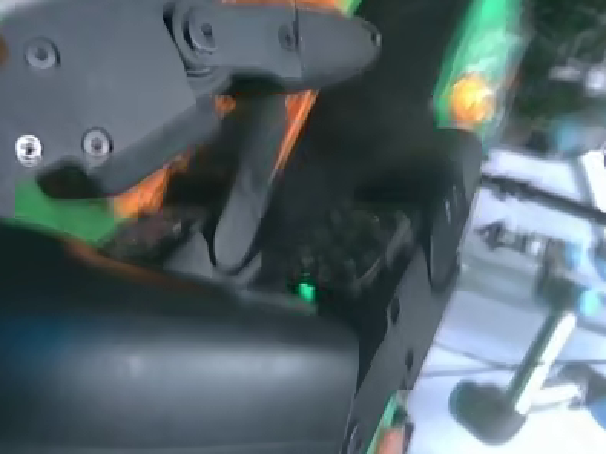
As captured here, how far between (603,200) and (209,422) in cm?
176.7

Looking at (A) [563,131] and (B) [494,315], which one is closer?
(A) [563,131]

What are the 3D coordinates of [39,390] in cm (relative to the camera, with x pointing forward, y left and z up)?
(6.6, 2.7, -1.7)

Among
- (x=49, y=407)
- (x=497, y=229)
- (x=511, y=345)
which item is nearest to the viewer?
(x=49, y=407)

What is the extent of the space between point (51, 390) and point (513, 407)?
151.7 centimetres

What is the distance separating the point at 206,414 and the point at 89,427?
0.015 metres

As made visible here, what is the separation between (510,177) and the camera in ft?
3.124

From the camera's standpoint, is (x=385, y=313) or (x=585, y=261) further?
(x=585, y=261)

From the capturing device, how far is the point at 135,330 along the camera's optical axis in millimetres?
74

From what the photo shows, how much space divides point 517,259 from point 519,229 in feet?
0.286

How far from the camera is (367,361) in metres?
0.122

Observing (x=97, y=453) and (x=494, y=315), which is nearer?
(x=97, y=453)

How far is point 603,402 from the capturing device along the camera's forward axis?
1543 mm

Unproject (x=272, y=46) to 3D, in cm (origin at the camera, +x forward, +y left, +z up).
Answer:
(12.4, 0.6, 3.8)

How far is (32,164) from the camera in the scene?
0.304 ft

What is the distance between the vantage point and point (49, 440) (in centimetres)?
6.7

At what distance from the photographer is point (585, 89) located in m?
1.223

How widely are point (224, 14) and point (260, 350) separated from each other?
0.215 feet

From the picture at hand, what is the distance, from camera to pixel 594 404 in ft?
5.134

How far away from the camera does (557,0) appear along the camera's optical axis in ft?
13.055

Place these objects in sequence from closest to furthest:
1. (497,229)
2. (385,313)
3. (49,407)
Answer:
1. (49,407)
2. (385,313)
3. (497,229)

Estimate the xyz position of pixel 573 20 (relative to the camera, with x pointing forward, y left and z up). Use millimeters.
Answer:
(3984, -1922, 1470)

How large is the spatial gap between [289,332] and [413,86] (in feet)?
3.299
